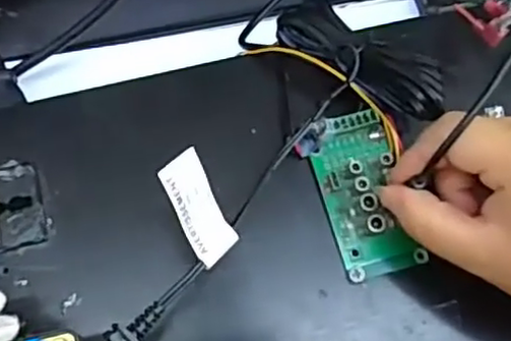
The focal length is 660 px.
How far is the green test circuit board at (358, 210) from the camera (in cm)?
31.5
